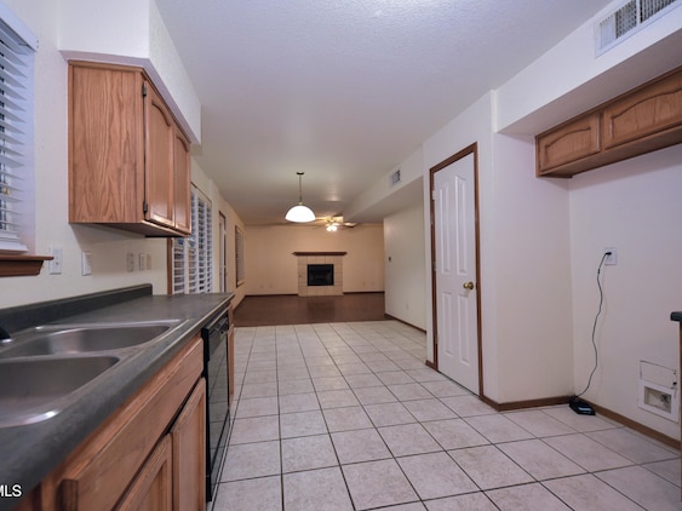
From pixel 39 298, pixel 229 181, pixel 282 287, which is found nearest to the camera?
pixel 39 298

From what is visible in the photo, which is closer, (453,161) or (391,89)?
(391,89)

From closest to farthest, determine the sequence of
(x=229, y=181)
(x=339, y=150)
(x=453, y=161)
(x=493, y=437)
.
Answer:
(x=493, y=437), (x=453, y=161), (x=339, y=150), (x=229, y=181)

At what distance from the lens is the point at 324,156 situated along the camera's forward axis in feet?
12.1

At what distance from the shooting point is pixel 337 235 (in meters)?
10.5

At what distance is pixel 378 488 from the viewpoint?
1.58m

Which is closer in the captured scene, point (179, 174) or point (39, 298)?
point (39, 298)

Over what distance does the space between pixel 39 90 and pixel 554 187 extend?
3259 millimetres

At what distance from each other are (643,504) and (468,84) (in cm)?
260

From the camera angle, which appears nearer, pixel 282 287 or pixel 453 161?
pixel 453 161

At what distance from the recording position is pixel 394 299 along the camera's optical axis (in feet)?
20.1

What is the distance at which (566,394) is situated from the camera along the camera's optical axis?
8.47 ft

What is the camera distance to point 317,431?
2085 millimetres

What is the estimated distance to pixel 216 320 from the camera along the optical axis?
1.64 metres

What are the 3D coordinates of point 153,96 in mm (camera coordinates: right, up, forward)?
(-1006, 848, 1593)

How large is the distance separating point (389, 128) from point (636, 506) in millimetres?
2964

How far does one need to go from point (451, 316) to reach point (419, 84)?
201 cm

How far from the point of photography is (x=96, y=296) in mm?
1538

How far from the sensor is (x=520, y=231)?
2.48m

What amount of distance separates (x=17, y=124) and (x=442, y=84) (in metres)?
2.42

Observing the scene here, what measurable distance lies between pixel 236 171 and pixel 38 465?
4136 mm

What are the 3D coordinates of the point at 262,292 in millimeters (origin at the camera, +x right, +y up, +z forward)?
(-2629, -1221, 10020)

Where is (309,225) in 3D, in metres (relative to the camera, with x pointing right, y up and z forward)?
(-1.08, 0.97, 10.13)
